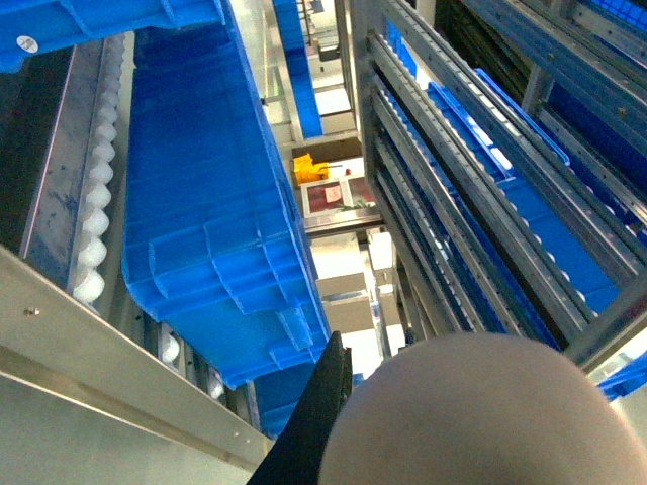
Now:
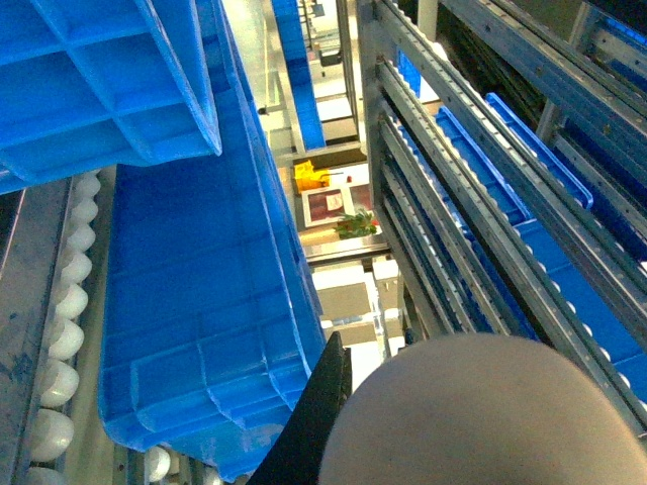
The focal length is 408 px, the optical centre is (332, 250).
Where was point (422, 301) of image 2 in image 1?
[413, 267]
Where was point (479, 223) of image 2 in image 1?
[460, 176]
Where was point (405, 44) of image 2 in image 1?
[392, 13]
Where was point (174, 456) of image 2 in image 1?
[182, 346]
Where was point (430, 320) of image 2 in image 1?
[420, 284]
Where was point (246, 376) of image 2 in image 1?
[244, 248]
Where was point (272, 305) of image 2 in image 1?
[266, 198]
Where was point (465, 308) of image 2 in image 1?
[450, 264]
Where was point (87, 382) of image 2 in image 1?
[112, 260]
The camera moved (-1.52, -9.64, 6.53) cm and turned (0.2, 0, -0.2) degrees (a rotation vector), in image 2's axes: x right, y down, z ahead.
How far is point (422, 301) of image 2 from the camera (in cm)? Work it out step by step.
In image 1: (413, 267)
Lens distortion: small
Corrected for the turn = (413, 267) rotated by (-0.2, 0, 0.2) degrees = (413, 269)
Shift in y = 269 − 301 = -32 px
Pixels from centre = 269 − 250 = 19 px
Depth = (focal length × move down − pixels from centre × move ahead) ÷ shift = (408 × (-9.64) − 19 × 6.53) ÷ (-32) = (-3933.12 − 124.07) ÷ (-32) = -4057.19 ÷ (-32) = 126.8 cm
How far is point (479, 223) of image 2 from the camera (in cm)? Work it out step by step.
In image 1: (460, 176)
Lens distortion: small
Corrected for the turn = (460, 176) rotated by (-0.2, 0, 0.2) degrees = (460, 178)
Shift in y = 178 − 223 = -45 px
Pixels from centre = 178 − 250 = -72 px
Depth = (focal length × move down − pixels from centre × move ahead) ÷ shift = (408 × (-9.64) − (-72) × 6.53) ÷ (-45) = (-3933.12 − (-470.16)) ÷ (-45) = -3462.96 ÷ (-45) = 77.0 cm
